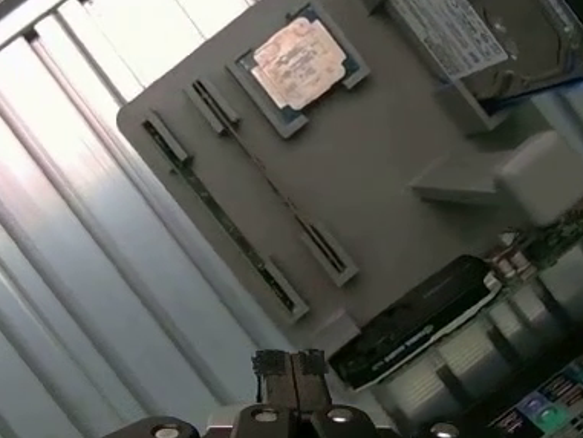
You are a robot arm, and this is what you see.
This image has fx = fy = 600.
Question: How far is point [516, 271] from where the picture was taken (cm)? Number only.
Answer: 30.5

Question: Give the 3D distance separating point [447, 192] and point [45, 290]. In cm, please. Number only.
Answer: 24.3

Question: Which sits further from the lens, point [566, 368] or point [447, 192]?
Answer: point [566, 368]

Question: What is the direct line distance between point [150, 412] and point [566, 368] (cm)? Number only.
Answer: 25.2

